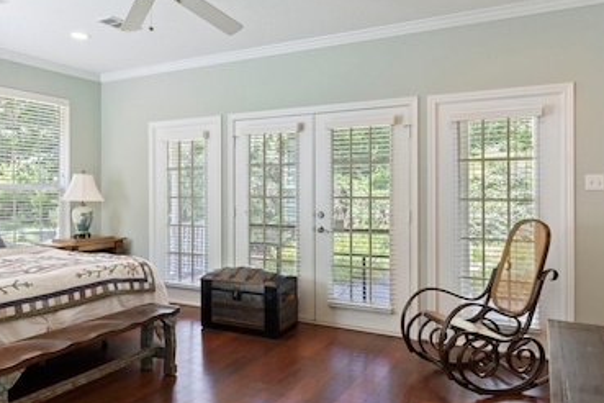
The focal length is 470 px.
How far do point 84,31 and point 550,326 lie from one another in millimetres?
4147

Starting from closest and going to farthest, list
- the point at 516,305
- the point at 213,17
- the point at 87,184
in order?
the point at 213,17 < the point at 516,305 < the point at 87,184

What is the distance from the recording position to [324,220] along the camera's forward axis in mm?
4469

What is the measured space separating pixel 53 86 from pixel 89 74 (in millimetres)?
525

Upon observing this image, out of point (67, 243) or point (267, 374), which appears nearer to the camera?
point (267, 374)

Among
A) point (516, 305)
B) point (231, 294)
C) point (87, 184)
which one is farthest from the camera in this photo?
point (87, 184)

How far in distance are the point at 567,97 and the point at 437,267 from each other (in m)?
1.60

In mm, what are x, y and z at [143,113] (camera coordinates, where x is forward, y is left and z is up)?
(5404, 1878, 1029)

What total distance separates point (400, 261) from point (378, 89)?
1.52m

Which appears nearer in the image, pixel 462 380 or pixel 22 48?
pixel 462 380

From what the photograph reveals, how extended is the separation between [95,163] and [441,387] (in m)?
4.57

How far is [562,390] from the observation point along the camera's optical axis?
158 centimetres

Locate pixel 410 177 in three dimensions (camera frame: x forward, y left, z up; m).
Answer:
(4.14, -0.90, 0.20)

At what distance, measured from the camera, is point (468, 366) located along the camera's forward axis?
3.17 m

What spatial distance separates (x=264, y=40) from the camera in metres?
4.44

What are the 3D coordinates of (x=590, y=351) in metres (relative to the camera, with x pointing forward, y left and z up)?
(1.94, -1.10, -0.58)

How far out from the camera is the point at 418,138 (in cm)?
411

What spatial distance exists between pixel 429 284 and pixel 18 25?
4.15 metres

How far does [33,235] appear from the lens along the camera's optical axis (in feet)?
16.2

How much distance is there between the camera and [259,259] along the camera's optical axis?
15.7 ft

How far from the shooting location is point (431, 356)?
142 inches

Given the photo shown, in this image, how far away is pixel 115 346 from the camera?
3713 millimetres

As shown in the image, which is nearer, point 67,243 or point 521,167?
point 521,167
